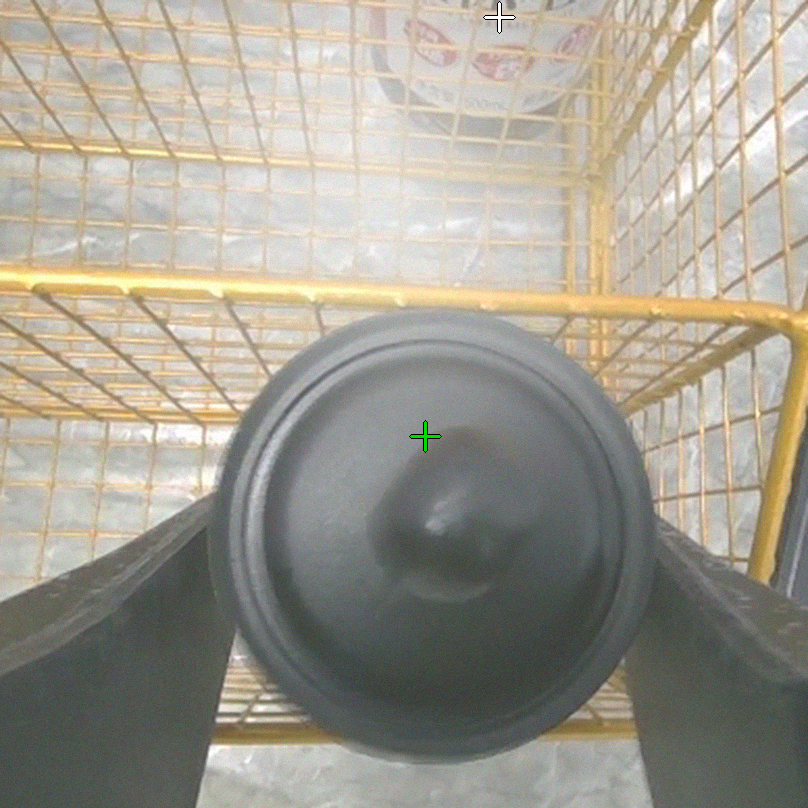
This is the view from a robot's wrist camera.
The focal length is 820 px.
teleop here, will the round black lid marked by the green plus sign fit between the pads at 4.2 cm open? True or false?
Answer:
False.
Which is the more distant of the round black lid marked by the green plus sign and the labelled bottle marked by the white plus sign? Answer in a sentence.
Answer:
Between the labelled bottle marked by the white plus sign and the round black lid marked by the green plus sign, the one that lies farther from the camera is the labelled bottle.
